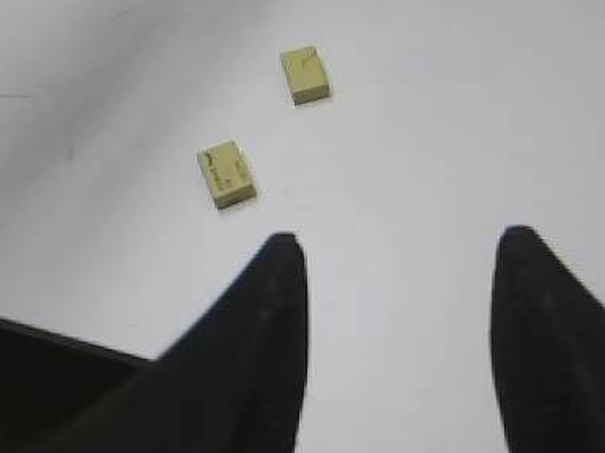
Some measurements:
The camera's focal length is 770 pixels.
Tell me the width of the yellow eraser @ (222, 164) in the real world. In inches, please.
0.8 inches
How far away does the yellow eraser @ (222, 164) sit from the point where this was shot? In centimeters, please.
39.0 centimeters
